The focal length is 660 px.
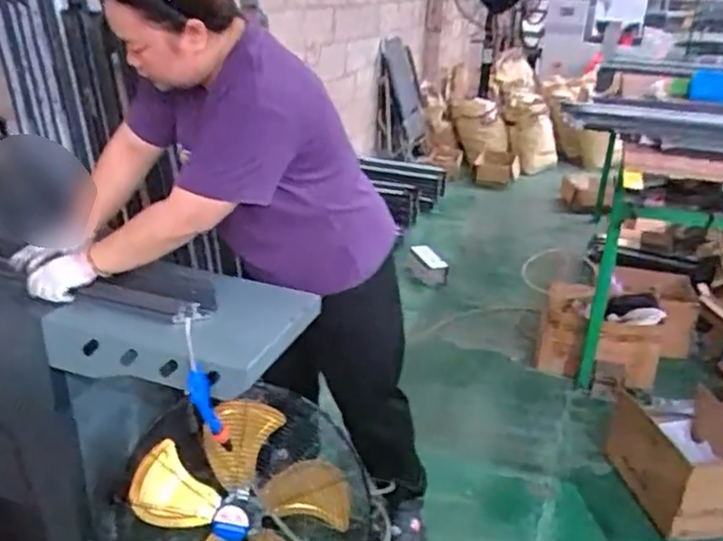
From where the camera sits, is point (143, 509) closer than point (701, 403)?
Yes

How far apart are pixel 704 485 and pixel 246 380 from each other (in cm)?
128.4

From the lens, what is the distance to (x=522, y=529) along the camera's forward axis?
1779mm

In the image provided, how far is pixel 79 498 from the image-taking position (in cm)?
140.3

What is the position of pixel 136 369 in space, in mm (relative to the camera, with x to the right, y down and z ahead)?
(-373, 164, 1096)

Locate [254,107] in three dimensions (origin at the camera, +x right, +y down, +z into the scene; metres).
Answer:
(-0.178, -0.272, 1.098)

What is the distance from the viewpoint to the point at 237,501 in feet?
4.339

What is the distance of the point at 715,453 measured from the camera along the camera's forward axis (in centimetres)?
193.3

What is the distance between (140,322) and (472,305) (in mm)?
1861

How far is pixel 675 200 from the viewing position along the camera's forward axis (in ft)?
7.056

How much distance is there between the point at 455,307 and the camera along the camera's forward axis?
2.833 meters

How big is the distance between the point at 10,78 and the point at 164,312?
0.849 metres

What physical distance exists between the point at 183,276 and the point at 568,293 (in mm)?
1627

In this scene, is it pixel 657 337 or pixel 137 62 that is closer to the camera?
pixel 137 62

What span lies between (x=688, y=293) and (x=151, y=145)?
223.9 cm

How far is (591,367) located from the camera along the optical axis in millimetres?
2285

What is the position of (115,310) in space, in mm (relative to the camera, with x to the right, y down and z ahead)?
(-424, 68, 1138)

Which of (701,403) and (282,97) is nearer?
(282,97)

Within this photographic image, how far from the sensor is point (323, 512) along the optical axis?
4.328ft

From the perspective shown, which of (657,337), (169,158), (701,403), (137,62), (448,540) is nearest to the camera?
(137,62)

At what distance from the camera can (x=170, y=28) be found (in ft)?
3.287

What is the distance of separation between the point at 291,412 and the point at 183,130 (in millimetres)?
615

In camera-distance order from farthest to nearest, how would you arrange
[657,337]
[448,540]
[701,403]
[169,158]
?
[657,337] → [701,403] → [448,540] → [169,158]
